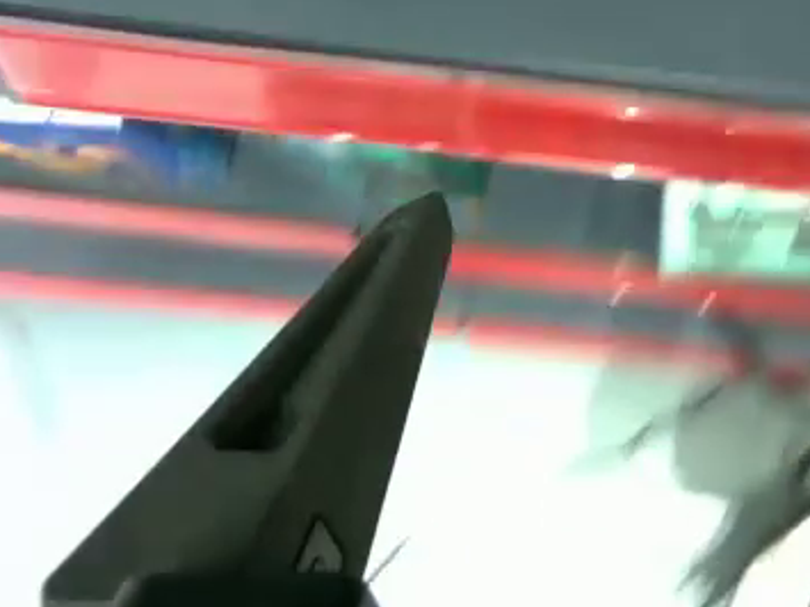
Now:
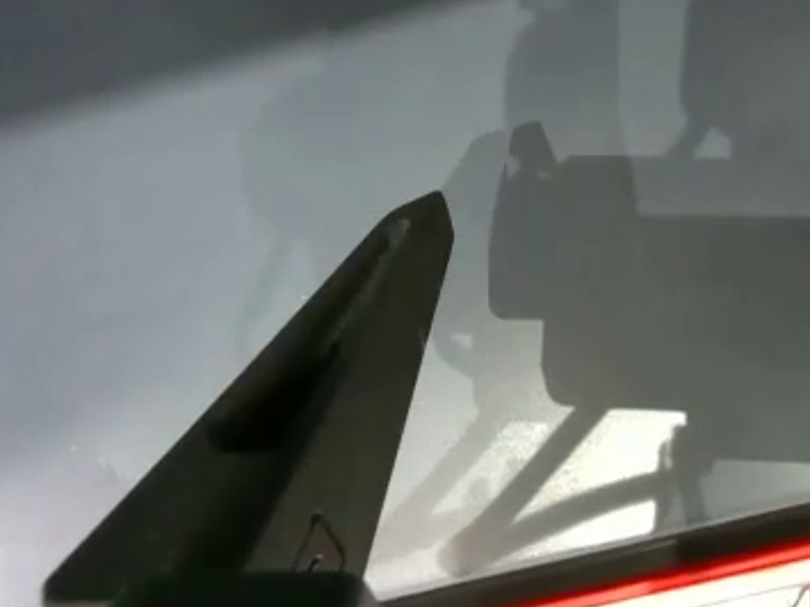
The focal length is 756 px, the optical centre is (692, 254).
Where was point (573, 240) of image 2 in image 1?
out of view
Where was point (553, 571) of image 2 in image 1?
out of view
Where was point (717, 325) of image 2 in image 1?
out of view
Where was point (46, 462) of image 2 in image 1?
out of view
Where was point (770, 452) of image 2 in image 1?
out of view
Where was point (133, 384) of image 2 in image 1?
out of view
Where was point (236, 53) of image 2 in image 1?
out of view
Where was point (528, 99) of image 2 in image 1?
out of view
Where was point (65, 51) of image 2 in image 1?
out of view
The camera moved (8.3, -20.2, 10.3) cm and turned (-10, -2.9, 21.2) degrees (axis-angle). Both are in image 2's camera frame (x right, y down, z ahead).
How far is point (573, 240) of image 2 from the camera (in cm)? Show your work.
Same point in image 1: out of view, so can't triangulate
Estimated depth ≈ 17.4 cm
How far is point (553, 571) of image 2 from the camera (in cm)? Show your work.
Same point in image 1: out of view, so can't triangulate
Estimated depth ≈ 17.1 cm
